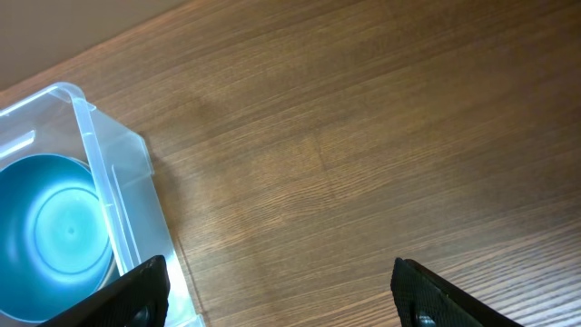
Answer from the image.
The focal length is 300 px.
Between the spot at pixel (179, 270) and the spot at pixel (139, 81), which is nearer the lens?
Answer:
the spot at pixel (179, 270)
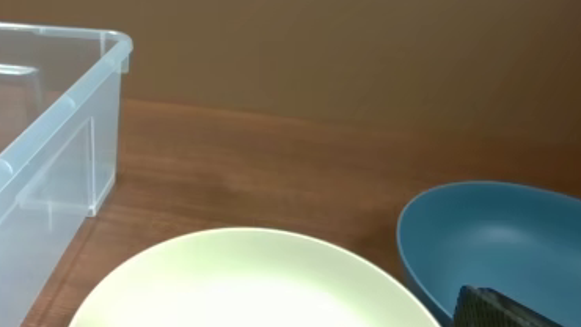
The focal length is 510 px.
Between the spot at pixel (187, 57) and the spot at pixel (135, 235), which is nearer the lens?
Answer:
the spot at pixel (135, 235)
